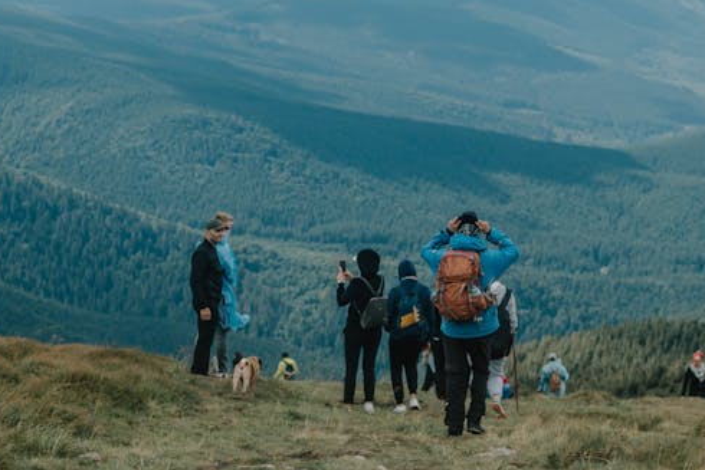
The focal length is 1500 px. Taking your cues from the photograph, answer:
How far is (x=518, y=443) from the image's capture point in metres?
20.8

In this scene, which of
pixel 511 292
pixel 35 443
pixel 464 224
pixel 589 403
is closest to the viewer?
pixel 35 443

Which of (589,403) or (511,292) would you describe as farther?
(589,403)

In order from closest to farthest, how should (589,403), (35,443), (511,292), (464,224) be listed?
1. (35,443)
2. (464,224)
3. (511,292)
4. (589,403)

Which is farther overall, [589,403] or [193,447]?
[589,403]

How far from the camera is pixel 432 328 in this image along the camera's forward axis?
2731 cm

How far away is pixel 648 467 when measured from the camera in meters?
18.2

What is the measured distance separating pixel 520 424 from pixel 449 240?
3.18 meters

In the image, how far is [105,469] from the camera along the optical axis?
1730cm

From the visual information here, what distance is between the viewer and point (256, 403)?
25806mm

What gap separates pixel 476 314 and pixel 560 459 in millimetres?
2664

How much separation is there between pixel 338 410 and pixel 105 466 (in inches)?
353

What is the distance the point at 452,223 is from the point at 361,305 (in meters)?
5.40

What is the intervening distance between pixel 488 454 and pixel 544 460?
3.96 ft

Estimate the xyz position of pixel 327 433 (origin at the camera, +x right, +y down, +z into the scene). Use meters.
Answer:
(-0.38, 2.97, 22.37)

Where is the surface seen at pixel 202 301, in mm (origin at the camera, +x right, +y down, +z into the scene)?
(-2726, 1202, 27221)

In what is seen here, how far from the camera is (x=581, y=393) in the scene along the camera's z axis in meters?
36.7

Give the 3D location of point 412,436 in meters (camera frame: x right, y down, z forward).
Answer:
(0.90, 3.04, 22.55)

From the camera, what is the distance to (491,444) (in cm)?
2123

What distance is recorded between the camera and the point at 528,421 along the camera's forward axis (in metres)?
23.2

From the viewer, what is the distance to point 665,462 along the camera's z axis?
18.4m

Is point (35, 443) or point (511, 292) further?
point (511, 292)

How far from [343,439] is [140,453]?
149 inches
